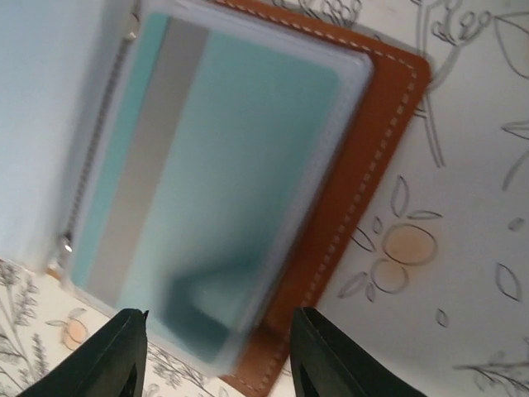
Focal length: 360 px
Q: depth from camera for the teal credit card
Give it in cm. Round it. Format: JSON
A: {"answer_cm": 10}
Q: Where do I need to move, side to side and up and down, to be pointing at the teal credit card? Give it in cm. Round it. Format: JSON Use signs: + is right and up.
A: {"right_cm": -1, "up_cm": 3}
